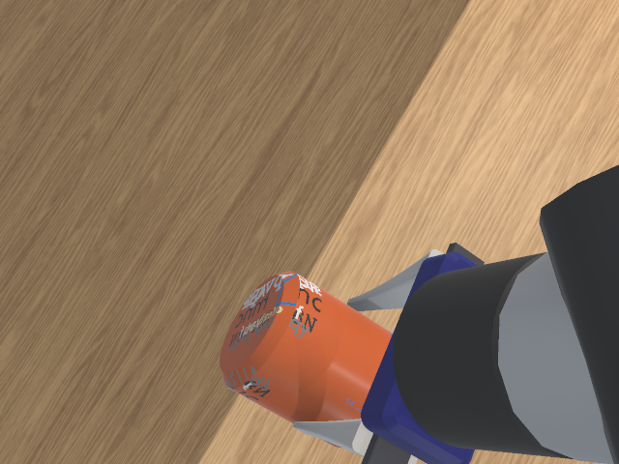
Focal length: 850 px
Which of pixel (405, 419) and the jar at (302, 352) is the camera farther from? The jar at (302, 352).
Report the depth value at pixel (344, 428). 386 millimetres.
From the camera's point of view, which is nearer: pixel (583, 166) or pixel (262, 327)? Pixel (262, 327).
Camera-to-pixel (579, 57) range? 879 millimetres.
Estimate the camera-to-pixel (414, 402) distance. 336 millimetres.
